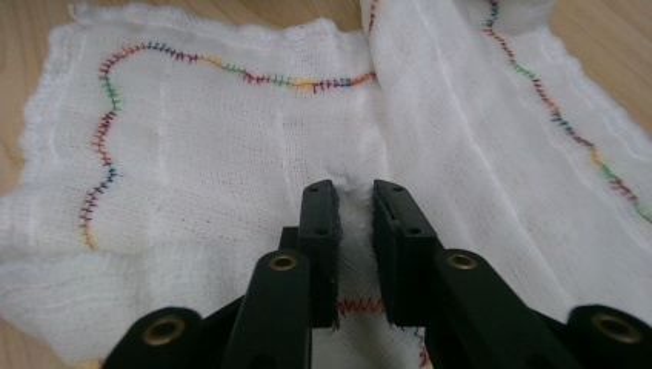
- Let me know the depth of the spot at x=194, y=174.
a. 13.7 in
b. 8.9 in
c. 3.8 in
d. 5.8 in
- c
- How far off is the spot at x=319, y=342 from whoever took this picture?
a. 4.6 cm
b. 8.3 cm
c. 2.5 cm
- b
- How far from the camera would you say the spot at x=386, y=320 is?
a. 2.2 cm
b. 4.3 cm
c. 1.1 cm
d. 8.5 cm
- d
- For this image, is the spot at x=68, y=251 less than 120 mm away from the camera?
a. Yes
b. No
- a
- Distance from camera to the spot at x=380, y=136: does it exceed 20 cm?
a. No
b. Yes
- a
